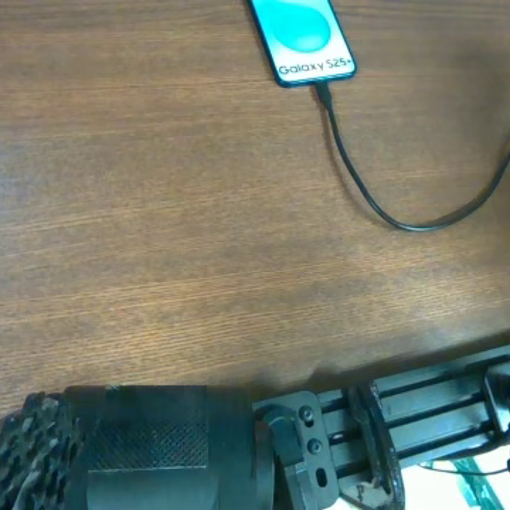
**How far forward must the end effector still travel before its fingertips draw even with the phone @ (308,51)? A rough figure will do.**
about 37 cm

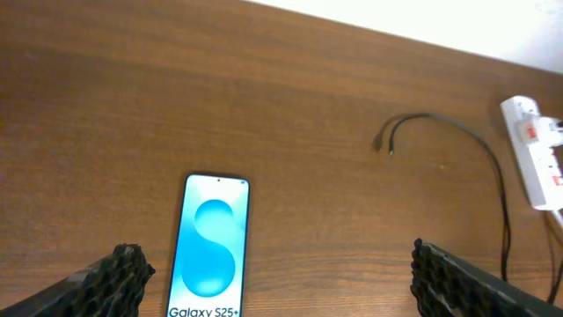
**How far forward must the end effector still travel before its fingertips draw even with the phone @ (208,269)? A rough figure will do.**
about 15 cm

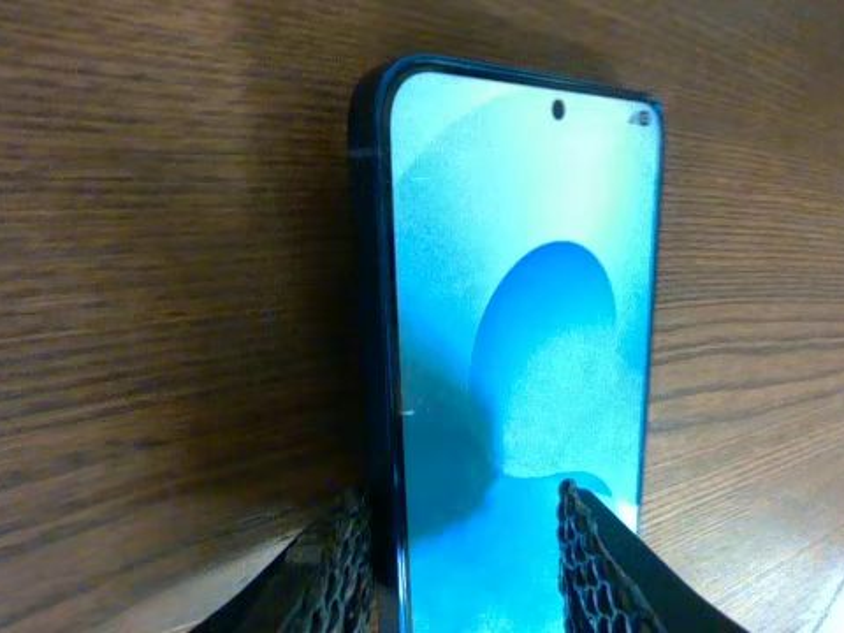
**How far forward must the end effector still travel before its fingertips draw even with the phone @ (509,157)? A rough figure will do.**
about 3 cm

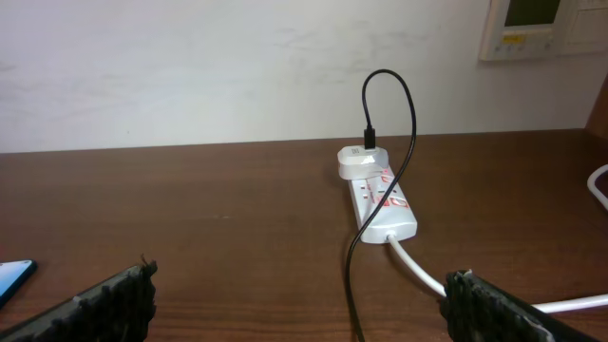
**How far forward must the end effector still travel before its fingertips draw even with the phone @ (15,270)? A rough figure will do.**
about 19 cm

